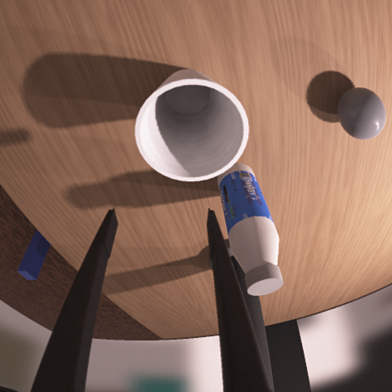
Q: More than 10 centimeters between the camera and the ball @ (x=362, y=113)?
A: yes
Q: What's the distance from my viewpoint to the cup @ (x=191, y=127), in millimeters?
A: 196 millimeters or so.
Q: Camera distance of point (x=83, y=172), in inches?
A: Point (x=83, y=172) sits about 10.1 inches away.
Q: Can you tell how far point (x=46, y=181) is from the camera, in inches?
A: 10.2 inches, roughly.
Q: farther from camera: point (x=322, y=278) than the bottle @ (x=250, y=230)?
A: yes
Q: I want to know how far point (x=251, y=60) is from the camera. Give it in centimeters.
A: Looks like 18.6 centimeters.
